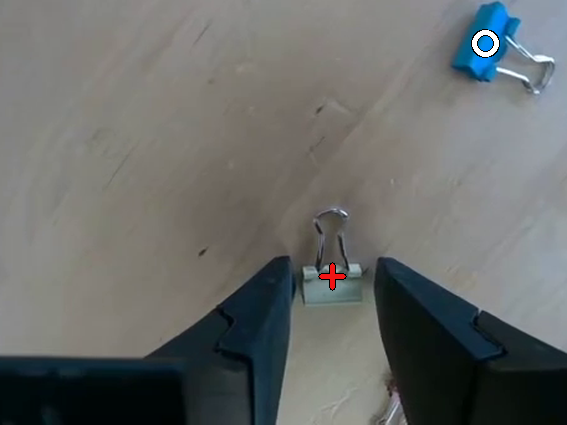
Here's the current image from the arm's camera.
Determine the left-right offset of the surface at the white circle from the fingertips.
Right by 1.2in
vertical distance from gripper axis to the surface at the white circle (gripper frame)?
Up by 2.3in
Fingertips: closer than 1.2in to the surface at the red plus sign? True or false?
True
